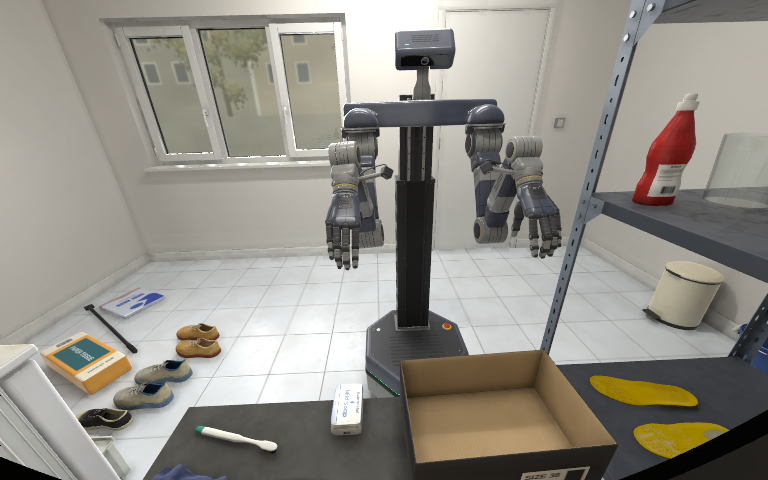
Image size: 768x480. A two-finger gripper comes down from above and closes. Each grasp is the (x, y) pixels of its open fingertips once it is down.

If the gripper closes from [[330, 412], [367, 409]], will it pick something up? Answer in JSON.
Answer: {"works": true}

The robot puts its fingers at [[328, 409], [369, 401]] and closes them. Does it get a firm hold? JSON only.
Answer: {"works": true}

